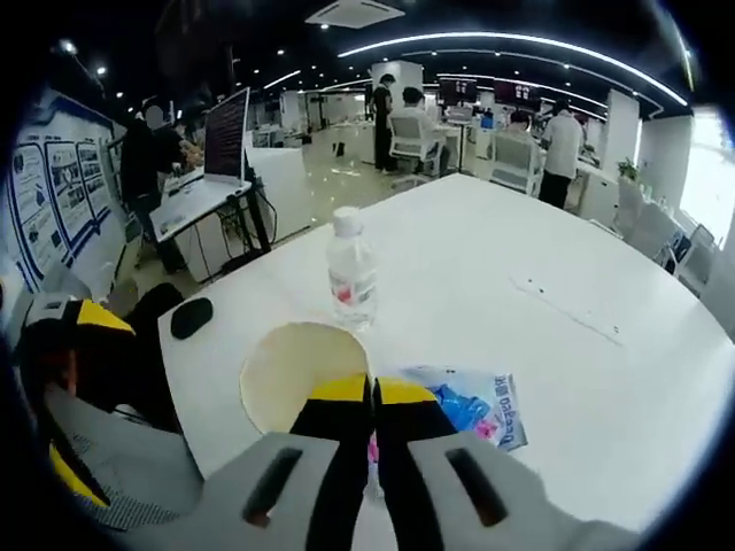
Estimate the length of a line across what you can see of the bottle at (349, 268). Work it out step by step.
Physical size ~ 5.6 cm
Endpoints: (329, 268), (376, 268)
Size in pixels = 376 - 329 = 47 px
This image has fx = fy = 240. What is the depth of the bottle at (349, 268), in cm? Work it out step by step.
Depth = focal length * physical size / size in pixels = 240 * 5.6 / 47 = 28.6 cm
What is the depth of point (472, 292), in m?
0.401
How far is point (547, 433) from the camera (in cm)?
19.0
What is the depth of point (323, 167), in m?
4.239
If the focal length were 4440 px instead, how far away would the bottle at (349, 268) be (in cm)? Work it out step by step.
Depth = focal length * physical size / size in pixels = 4440 * 5.6 / 47 = 529.0 cm
